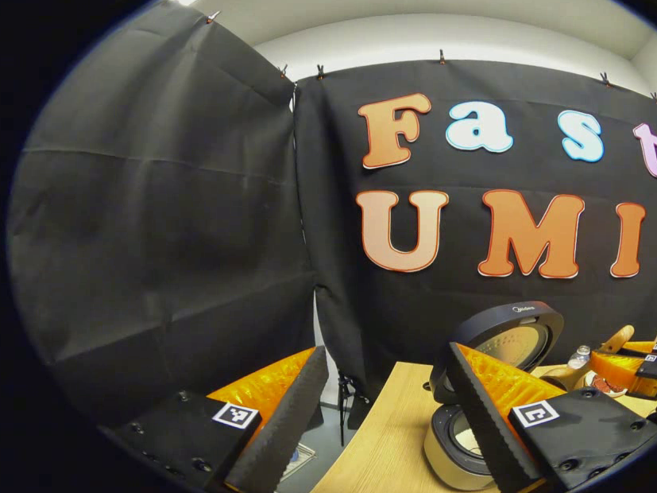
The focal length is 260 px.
Operator: Is the surface at (376,354) set back farther from the camera than the surface at (475,143)? Write 1 for yes and 0 for no.
Robot: 1
Operator: Please tell me the depth of the surface at (409,95) as seen from the camera. No need to be exact.
Robot: 77 cm
Operator: Say which is more distant from the camera: the surface at (527,115) or the surface at (357,53).
Robot: The surface at (357,53)
Operator: How far is the surface at (527,115) to the surface at (457,271)? No need to be exact.
Robot: 70 cm
